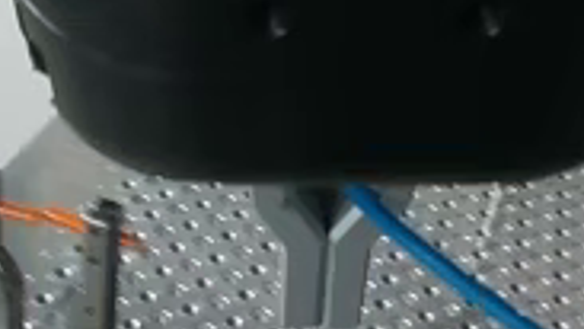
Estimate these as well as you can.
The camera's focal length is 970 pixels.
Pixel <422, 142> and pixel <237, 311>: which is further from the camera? Pixel <237, 311>.
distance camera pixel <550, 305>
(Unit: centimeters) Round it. 46 cm.
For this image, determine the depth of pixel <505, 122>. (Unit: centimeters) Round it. 9 cm.
